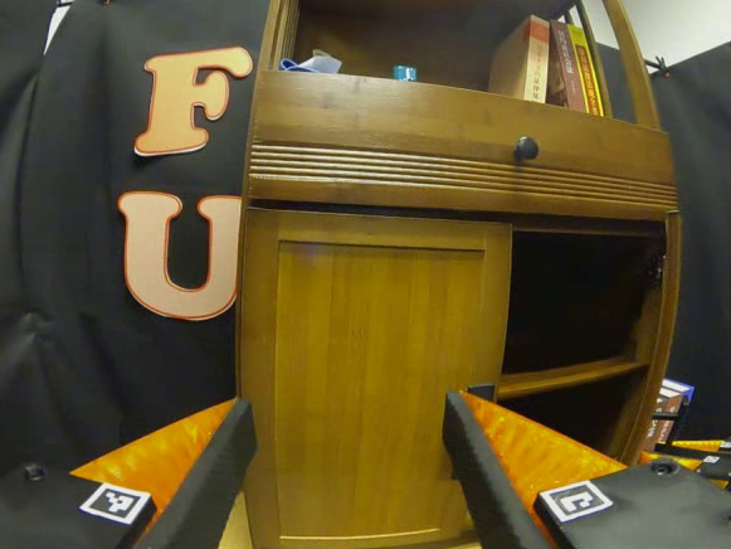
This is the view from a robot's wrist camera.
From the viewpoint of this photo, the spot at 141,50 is 79.1 centimeters away.
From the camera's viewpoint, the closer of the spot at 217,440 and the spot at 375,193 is the spot at 217,440.
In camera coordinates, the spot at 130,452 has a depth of 9.9 centimeters.
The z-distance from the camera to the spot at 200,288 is 86.2 centimeters.
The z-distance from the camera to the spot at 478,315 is 42.1 centimeters.
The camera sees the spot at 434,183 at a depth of 39.3 centimeters.
